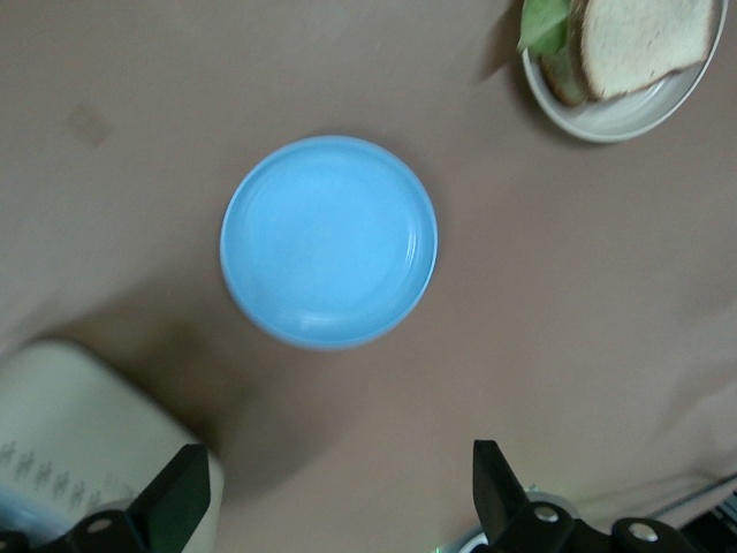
Prompt: How far into the scene is the surface at (x=270, y=174), counting from the camera?
Response: 39.1 centimeters

Prompt: Say the depth of the surface at (x=628, y=70).
Response: 39.1 centimeters

Prompt: Could you estimate how far the surface at (x=165, y=201) is from the camera?
Response: 39.6 centimeters

